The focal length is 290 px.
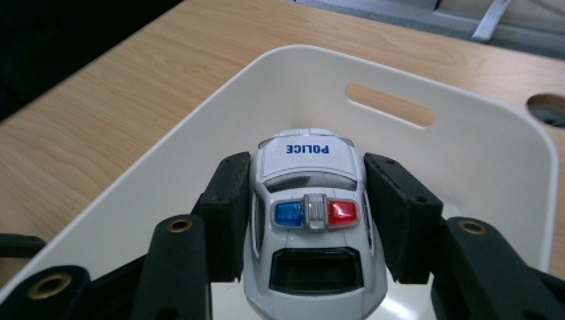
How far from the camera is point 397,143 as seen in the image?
0.241 metres

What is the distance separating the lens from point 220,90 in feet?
0.691

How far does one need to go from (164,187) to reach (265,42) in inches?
11.08

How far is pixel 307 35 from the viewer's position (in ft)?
1.323

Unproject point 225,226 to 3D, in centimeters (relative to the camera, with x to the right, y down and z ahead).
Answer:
(-1.4, 1.7, 7.4)

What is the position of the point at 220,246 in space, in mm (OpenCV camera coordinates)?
(-16, 22, 75)

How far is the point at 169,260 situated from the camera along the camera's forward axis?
0.058 meters

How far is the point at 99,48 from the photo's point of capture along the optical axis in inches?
39.99

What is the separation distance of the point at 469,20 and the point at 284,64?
5.159 feet

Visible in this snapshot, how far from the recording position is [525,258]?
135 millimetres

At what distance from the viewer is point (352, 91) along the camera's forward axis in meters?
0.326

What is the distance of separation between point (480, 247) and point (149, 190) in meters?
0.184

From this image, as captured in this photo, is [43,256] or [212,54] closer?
[43,256]

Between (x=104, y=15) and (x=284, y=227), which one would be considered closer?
(x=284, y=227)

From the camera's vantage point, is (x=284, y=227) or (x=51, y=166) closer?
(x=284, y=227)

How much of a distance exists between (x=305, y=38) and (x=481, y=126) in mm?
276

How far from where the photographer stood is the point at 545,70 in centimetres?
31.6

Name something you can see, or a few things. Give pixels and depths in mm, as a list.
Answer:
- white toy police car (311, 220): 78 mm
- tub (480, 134): 192 mm
